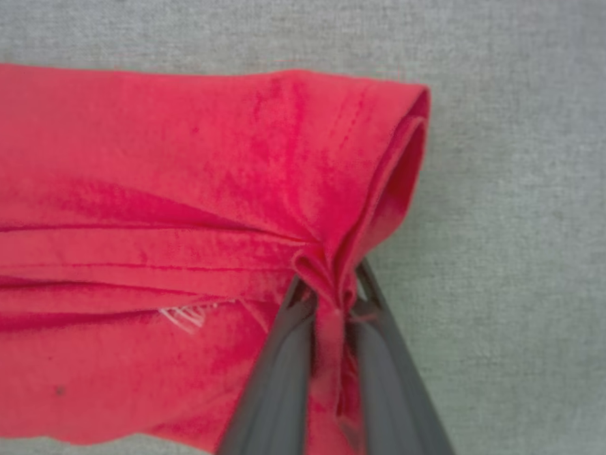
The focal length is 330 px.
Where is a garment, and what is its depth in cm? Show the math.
Location: (135, 236)
Edge pixels: (119, 437), (164, 75)
Size in pixels = √((164 - 119)² + (437 - 75)²) = 365 px
Physical size ≈ 13.5 cm
Depth = focal length · physical size / size in pixels = 330 · 13.5 / 365 = 12.2 cm
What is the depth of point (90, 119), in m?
0.114
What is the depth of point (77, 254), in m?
0.115
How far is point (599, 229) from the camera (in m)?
0.130
